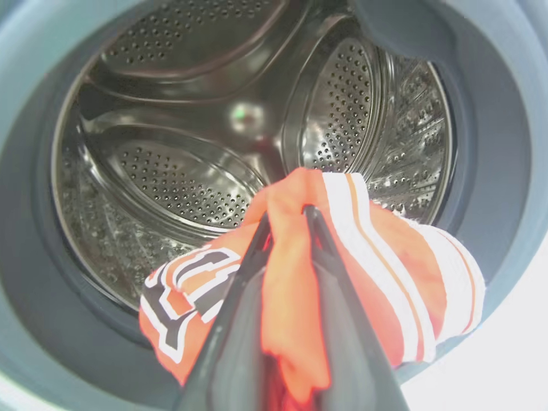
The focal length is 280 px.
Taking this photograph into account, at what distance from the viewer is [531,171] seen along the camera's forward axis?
149 mm

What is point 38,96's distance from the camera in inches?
4.24

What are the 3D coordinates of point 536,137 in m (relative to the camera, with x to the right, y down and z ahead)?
(0.143, -0.037, 0.137)

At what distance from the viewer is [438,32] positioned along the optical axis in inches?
5.48

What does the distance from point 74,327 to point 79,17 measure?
0.173 m

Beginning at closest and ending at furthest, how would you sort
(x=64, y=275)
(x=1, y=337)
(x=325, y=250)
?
1. (x=325, y=250)
2. (x=1, y=337)
3. (x=64, y=275)

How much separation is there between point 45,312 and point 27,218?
54 millimetres

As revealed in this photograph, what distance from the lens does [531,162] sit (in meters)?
0.146

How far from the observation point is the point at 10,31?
0.296ft

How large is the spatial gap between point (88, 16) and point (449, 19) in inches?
5.81

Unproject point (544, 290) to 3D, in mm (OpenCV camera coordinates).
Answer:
(230, 73, 215)

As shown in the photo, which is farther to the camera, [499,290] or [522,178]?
[499,290]

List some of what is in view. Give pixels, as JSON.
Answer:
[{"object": "steel drum", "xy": [174, 172]}]

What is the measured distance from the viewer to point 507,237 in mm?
180

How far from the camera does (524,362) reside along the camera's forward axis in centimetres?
23.8

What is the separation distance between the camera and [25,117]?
0.111 meters

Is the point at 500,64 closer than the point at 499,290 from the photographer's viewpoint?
Yes

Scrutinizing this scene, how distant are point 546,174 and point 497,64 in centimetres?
7.8
